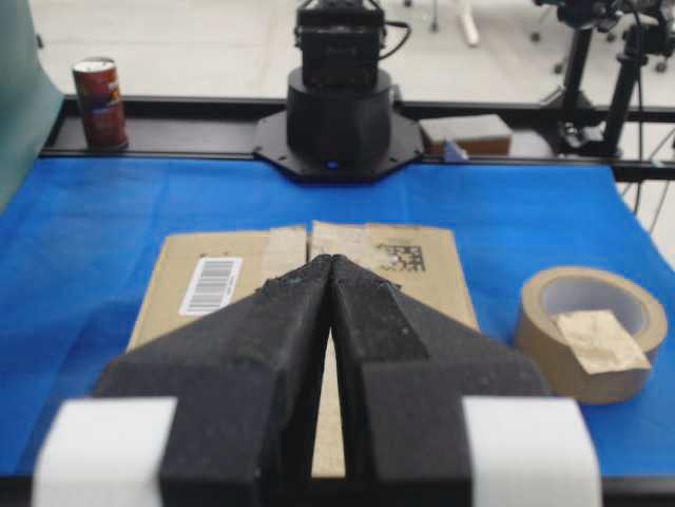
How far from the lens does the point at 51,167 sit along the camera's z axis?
813 millimetres

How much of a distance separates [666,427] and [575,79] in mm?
629

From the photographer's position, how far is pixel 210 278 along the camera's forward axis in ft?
1.46

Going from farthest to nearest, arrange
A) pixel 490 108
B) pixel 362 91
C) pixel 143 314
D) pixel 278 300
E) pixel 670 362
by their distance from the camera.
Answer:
pixel 490 108 > pixel 362 91 > pixel 670 362 > pixel 143 314 > pixel 278 300

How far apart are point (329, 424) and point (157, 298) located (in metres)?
0.16

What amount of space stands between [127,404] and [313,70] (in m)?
0.71

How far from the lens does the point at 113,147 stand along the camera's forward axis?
0.87m

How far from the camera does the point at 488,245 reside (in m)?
0.67

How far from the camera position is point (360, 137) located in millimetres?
761

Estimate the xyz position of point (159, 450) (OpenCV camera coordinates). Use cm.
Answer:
(-1.6, 1.9, 6.3)

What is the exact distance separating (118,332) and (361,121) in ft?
1.17

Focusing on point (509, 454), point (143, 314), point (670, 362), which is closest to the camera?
point (509, 454)

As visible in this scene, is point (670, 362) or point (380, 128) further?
point (380, 128)

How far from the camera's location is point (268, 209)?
72.7 cm

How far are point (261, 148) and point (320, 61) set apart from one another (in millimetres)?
133

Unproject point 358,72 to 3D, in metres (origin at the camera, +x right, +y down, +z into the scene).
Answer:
(0.036, -0.197, 0.745)

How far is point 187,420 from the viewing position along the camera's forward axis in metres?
0.07

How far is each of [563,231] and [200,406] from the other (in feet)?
2.24

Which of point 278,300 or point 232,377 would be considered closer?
point 232,377

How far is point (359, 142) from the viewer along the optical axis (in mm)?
764

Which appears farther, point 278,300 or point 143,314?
point 143,314

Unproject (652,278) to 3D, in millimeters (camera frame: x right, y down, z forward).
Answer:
(307, 27, 628)

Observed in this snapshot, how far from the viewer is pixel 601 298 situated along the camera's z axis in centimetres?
53.4
